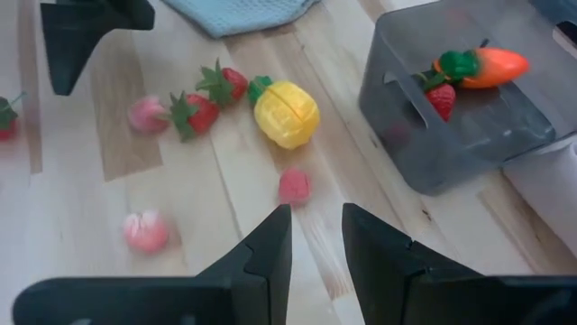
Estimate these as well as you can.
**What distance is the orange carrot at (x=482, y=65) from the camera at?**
approx. 10.9 inches

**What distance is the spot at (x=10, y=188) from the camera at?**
approx. 8.9 inches

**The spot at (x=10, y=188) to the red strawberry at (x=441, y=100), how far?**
approx. 14.3 inches

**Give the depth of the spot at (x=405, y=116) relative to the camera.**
approx. 8.8 inches

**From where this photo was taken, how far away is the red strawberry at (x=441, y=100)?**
approx. 10.4 inches

